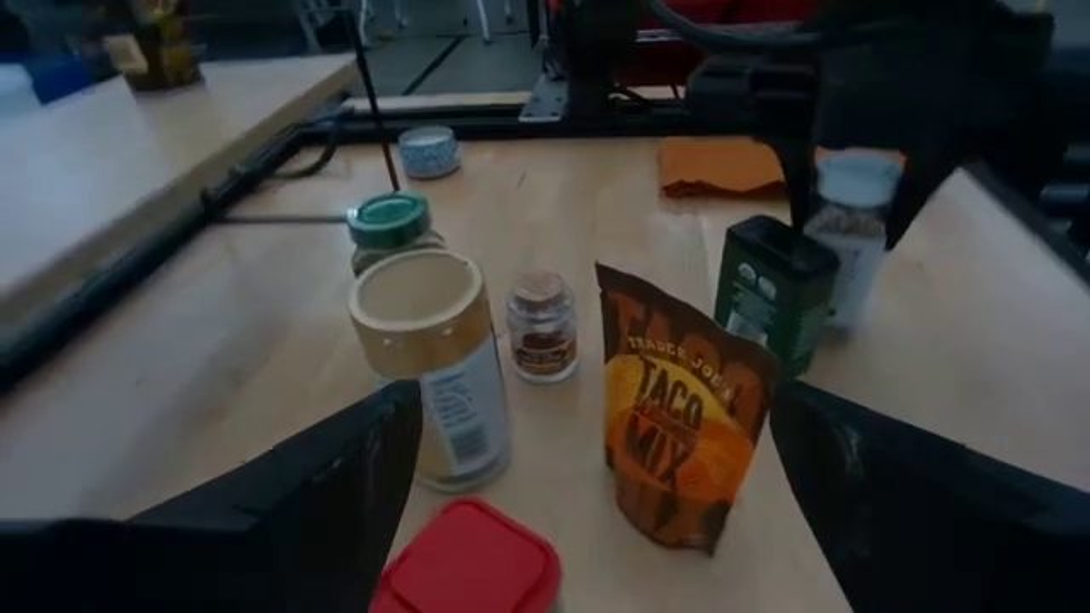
Query: Figure out the length of the small brown jar at (x=542, y=329). [centimeters] Tell me briefly.
Result: Roughly 6.9 centimeters at its longest.
Query: 6 centimeters: is the small brown jar at (x=542, y=329) wider than that? True or false?
Result: false
Query: Which one is more in the foreground, the small brown jar at (x=542, y=329) or the canister at (x=418, y=300)? Tell me briefly.
Result: The canister, I think.
Query: What's the distance to the green-capped jar at (x=392, y=230) from the camera position (centimeters)? Answer in a sentence.
Result: Its depth is about 29.8 centimeters.
